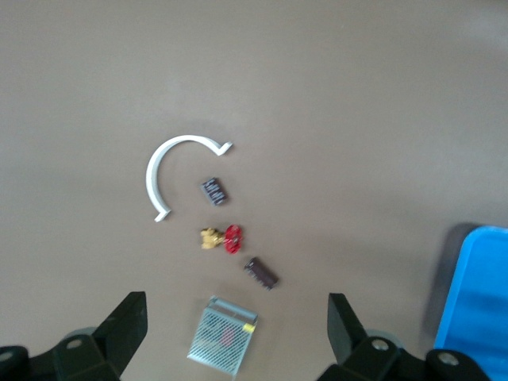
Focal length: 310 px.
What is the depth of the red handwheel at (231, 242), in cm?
55.6
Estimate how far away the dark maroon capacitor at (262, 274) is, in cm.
56.0
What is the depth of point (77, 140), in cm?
60.1
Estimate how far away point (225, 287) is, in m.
0.601
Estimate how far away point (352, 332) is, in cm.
11.6
